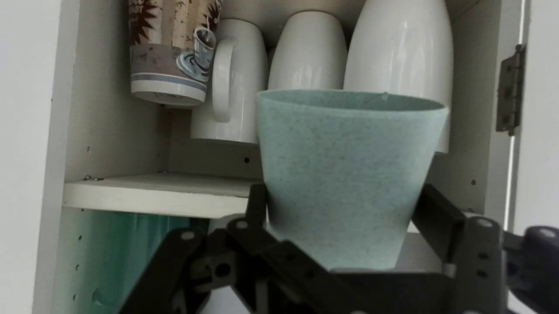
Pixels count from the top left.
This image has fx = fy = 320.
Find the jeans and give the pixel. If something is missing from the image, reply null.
null

